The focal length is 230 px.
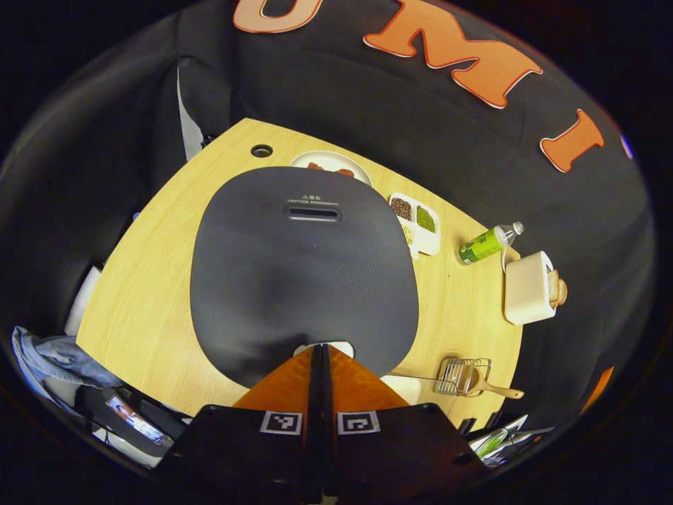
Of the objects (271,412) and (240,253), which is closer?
(271,412)

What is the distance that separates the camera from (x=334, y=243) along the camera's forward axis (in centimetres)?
20.0

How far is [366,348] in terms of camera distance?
16.5 cm

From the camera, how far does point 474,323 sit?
516mm

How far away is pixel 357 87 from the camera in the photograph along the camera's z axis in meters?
0.43

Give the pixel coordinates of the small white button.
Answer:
(338, 345)

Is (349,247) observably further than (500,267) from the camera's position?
No

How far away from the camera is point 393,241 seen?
222 mm

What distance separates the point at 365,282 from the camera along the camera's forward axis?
19.1 cm

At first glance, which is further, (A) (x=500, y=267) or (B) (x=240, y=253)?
(A) (x=500, y=267)

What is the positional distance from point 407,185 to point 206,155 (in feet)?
1.84

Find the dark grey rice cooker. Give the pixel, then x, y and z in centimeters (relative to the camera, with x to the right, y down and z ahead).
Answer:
(302, 266), at (-2.8, 1.3, 18.1)

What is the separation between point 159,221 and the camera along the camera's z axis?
0.34 meters

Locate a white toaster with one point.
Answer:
[530,287]

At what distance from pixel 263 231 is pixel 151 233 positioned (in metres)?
0.33

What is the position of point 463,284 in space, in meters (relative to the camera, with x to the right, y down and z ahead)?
(0.347, 0.096, 0.537)

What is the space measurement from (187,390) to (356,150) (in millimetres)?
774

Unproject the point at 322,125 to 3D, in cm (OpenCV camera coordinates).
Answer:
(-3.1, -43.4, 57.7)

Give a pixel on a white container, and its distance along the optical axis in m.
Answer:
(404,387), 0.344 m

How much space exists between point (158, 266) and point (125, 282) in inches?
3.27

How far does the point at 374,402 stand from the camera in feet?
0.24

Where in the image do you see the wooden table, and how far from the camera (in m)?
(148, 315), 0.262 m

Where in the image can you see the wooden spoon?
(495, 388)
